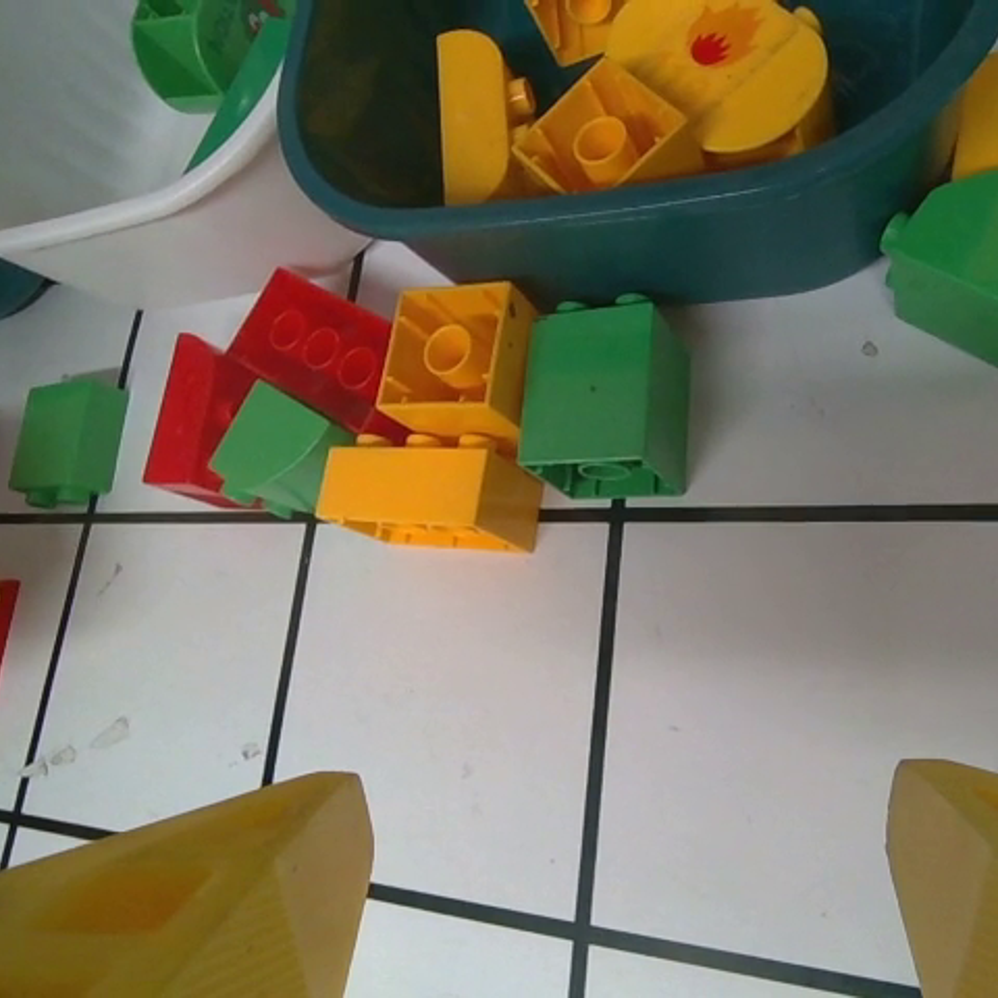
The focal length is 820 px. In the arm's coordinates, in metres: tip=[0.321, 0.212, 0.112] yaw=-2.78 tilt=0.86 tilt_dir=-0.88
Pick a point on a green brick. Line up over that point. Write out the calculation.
Green brick: at (603, 431)
Where the gripper would land: (787, 800)
Gap right in the picture ~ -0.028 m
Gap up in the picture ~ 0.079 m
Picture right, in the arm's axes = (cos(yaw), sin(yaw)) = (cos(-2.78), sin(-2.78)) = (-0.935, -0.354)
Picture up, in the arm's axes = (-sin(yaw), cos(yaw)) = (0.354, -0.935)
Move = gap right * picture right + gap up * picture up = -0.028 * (-0.935, -0.354) + 0.079 * (0.354, -0.935) = (0.054, -0.064) m
Target = tip + move = (0.321, 0.212) + (0.054, -0.064) = (0.375, 0.148) m
Length of the move = sqrt(0.054**2 + (-0.064)**2) = 0.084 m
Lined up before moving (within 0.02 m)? 0.084 >= 0.02, so no
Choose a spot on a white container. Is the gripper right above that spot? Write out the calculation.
White container: at (63, 154)
Where the gripper would land: (787, 800)
Gap right in the picture ~ -0.240 m
Gap up in the picture ~ 0.230 m
Picture right, in the arm's axes = (cos(yaw), sin(yaw)) = (cos(-2.78), sin(-2.78)) = (-0.935, -0.354)
Picture up, in the arm's axes = (-sin(yaw), cos(yaw)) = (0.354, -0.935)
Move = gap right * picture right + gap up * picture up = -0.240 * (-0.935, -0.354) + 0.230 * (0.354, -0.935) = (0.306, -0.130) m
Target = tip + move = (0.321, 0.212) + (0.306, -0.130) = (0.627, 0.082) m
Length of the move = sqrt(0.306**2 + (-0.130)**2) = 0.332 m
Lined up (within 0.02 m)? 0.332 >= 0.02, so no
